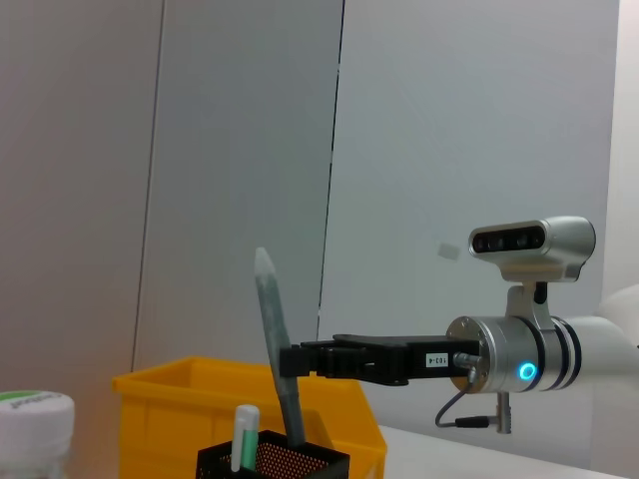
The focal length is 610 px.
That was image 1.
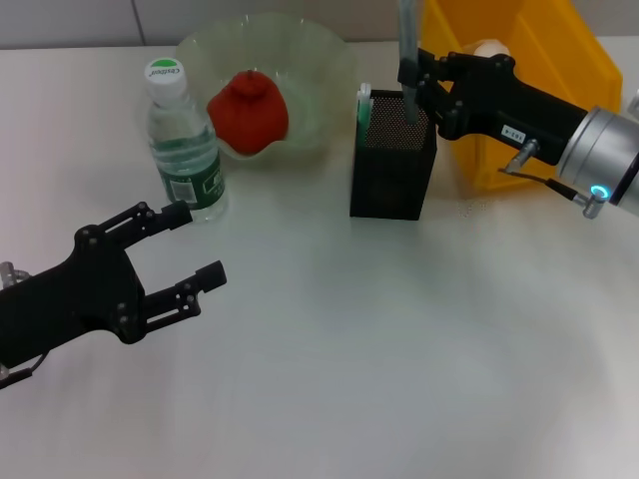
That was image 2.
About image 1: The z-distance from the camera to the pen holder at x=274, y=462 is 43.3 centimetres.
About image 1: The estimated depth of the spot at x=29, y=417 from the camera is 20.6 centimetres.
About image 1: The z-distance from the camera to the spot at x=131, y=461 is 52.0 centimetres.
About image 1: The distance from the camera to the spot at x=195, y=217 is 68.9 centimetres.
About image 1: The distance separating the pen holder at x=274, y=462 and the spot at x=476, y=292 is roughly 52.7 centimetres.
